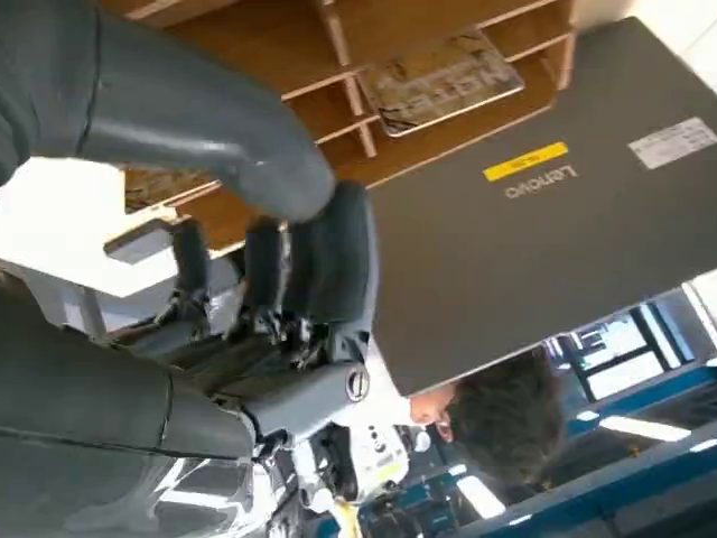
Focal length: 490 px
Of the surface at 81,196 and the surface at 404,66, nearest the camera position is the surface at 404,66.
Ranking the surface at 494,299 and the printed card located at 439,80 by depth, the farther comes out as the surface at 494,299.
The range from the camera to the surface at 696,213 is 38.9cm.
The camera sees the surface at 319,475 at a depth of 209.9cm.
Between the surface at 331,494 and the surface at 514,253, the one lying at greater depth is the surface at 331,494.
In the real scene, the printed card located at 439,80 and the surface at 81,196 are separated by 34.3cm, point to point.
